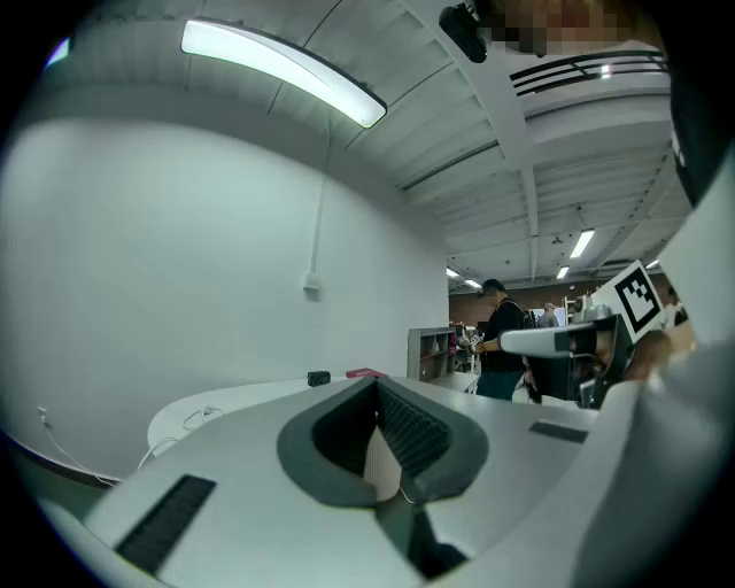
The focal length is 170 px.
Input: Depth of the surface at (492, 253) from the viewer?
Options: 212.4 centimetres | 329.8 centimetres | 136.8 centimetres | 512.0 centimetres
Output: 329.8 centimetres
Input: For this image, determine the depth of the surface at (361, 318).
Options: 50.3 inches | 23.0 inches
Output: 50.3 inches
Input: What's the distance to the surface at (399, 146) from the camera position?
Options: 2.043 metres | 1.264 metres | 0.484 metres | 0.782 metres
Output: 1.264 metres
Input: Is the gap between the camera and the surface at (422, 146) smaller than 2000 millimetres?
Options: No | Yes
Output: Yes
